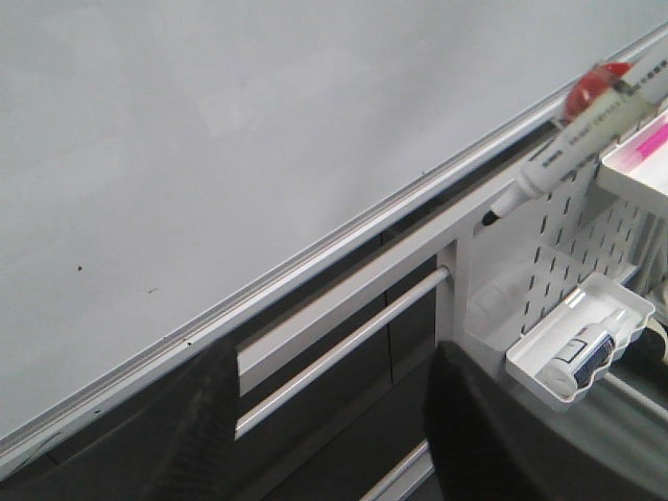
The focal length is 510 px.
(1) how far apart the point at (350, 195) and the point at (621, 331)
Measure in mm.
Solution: 501 millimetres
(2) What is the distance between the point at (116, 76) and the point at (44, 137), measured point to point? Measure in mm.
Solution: 32 millimetres
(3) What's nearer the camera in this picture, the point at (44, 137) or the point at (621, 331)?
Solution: the point at (44, 137)
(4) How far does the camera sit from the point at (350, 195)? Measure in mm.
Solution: 293 millimetres
